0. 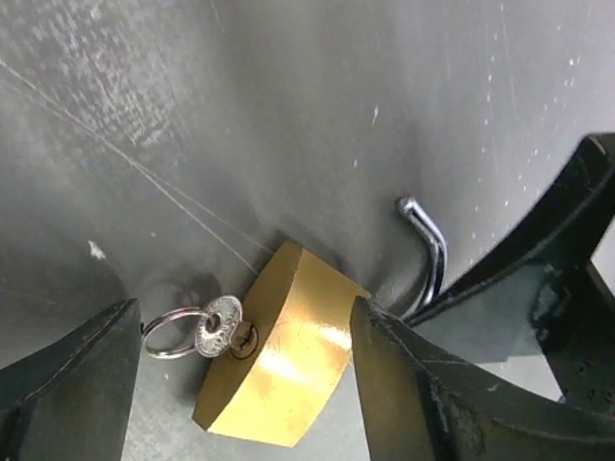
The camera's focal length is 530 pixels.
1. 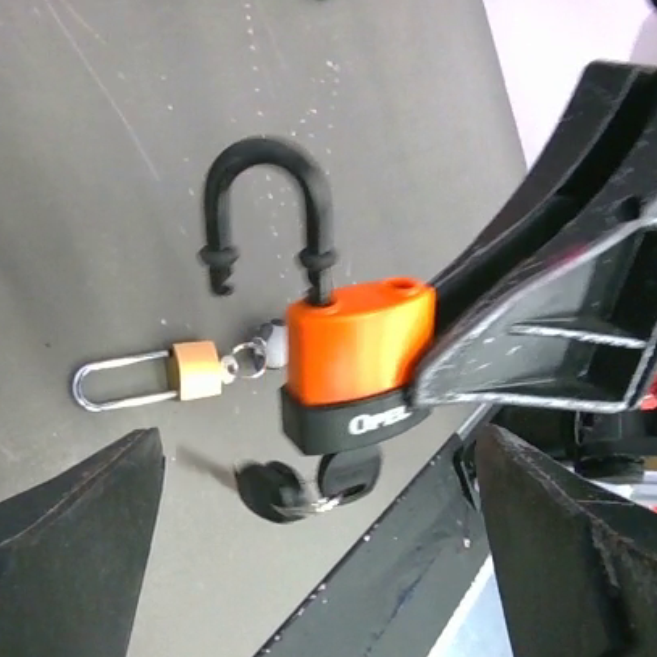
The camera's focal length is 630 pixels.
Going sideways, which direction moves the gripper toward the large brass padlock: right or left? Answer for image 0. Right.
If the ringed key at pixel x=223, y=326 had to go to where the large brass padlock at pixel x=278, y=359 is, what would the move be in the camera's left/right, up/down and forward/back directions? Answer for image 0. 18 millimetres right, 12 millimetres down and 6 millimetres forward.
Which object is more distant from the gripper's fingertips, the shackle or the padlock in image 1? The padlock.
